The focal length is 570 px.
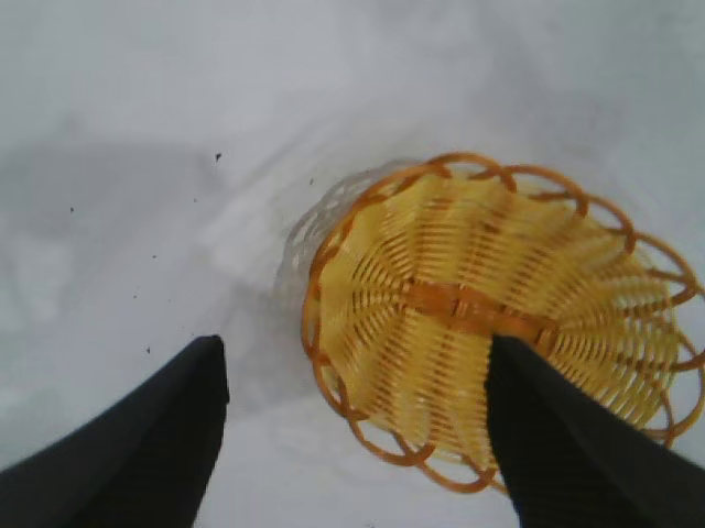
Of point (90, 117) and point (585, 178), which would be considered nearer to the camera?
point (90, 117)

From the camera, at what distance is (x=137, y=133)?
22.3 centimetres

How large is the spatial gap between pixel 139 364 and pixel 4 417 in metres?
0.05

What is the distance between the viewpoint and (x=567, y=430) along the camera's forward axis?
0.08 m

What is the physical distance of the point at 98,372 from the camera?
225 millimetres

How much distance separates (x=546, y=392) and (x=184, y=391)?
6.1 centimetres

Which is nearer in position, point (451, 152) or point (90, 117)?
point (90, 117)

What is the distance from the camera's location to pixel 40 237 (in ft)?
0.71

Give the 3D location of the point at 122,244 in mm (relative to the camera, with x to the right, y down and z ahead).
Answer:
(-93, -2, 224)

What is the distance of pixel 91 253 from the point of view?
22.1 centimetres

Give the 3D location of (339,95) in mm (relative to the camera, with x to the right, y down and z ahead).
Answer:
(-8, -65, 241)

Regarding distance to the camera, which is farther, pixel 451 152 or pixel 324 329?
pixel 451 152

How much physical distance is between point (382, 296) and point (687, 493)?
0.541 ft

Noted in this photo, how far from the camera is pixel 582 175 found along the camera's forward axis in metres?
0.26

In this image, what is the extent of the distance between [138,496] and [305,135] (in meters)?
0.18

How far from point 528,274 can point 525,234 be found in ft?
0.06

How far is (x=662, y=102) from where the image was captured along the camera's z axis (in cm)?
27.0

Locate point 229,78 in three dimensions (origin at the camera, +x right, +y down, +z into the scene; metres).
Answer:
(-0.052, -0.069, 0.230)

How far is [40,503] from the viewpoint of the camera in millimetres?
63

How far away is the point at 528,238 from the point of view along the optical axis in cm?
23.2
